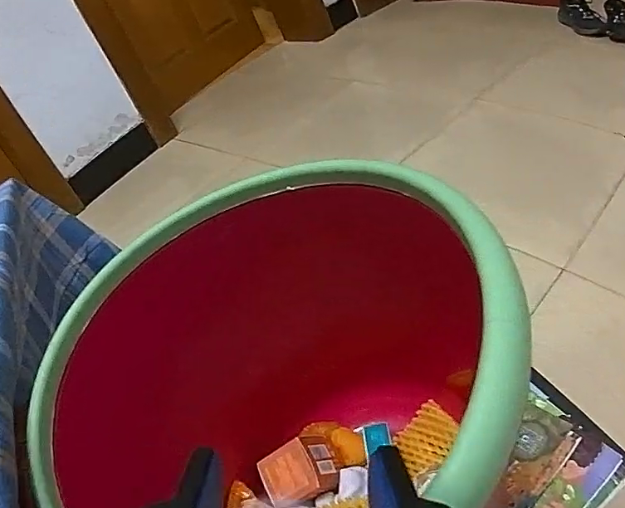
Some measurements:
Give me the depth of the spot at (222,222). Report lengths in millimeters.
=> 307mm
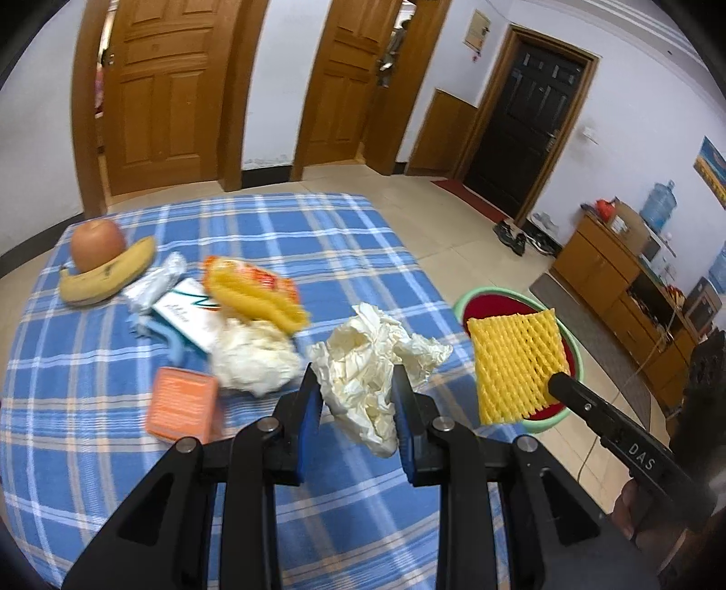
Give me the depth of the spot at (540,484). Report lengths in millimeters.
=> 46mm
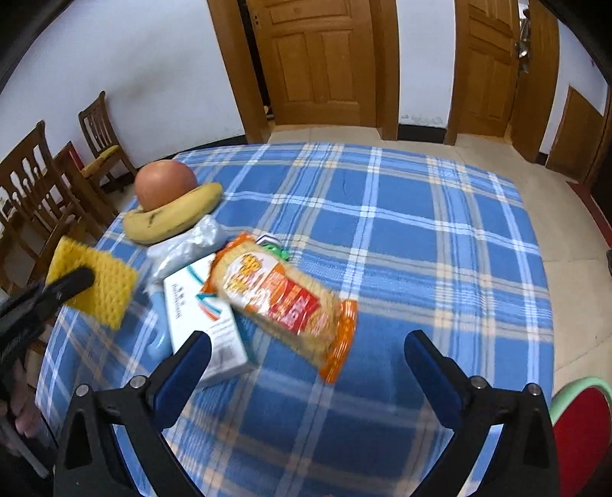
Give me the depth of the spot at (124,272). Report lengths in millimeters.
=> 144mm
